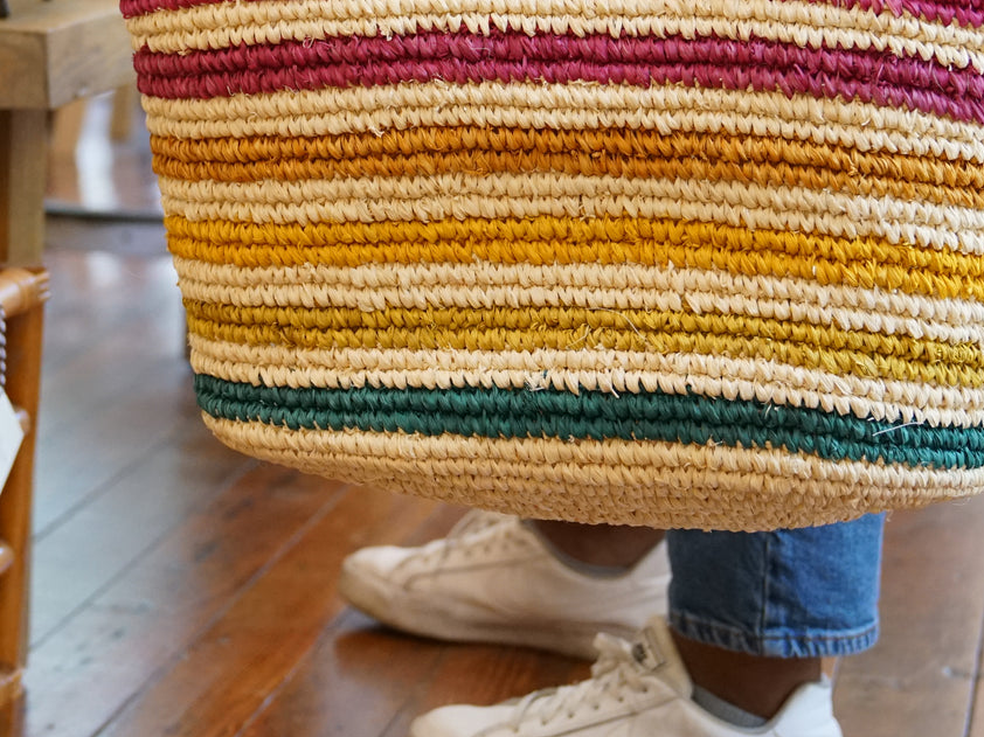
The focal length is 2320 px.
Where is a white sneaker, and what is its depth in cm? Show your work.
Pixel: (500, 588)
Edges: (339, 576), (664, 603)
Apparent span = √((664 − 339)² + (603 − 576)²) = 326 px
True span ≈ 24.0 cm
Distance = focal length × true span / apparent span = 2320 × 24.0 / 326 = 170.8 cm
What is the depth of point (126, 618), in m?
1.72
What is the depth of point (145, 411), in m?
2.27
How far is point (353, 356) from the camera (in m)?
1.21
